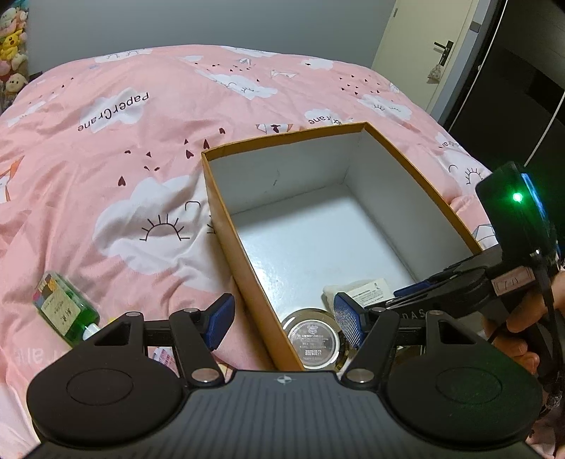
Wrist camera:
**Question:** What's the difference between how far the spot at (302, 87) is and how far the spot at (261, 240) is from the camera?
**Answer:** 45.2 centimeters

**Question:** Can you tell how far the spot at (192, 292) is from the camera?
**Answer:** 25.3 centimeters

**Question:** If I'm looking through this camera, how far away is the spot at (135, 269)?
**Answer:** 23.6 centimeters

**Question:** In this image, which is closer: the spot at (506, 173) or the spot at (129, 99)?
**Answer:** the spot at (506, 173)

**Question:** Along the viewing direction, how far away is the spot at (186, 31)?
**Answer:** 136.0 centimeters

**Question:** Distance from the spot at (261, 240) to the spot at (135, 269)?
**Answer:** 15.1 centimeters

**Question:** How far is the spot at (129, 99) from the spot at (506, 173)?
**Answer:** 60.2 centimeters

